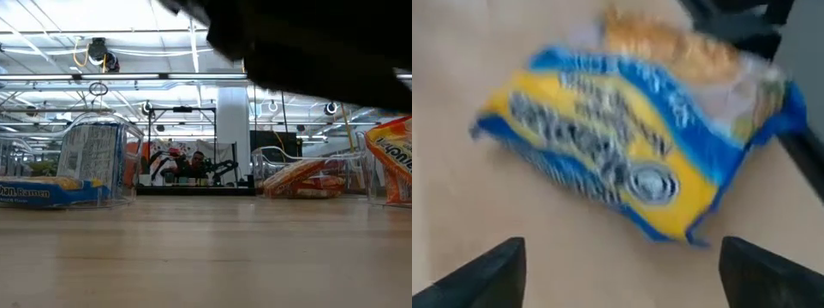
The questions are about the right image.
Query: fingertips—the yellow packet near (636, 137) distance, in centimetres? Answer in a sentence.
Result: Right now, the yellow packet near (636, 137) is 7.3 cm from the gripper tips.
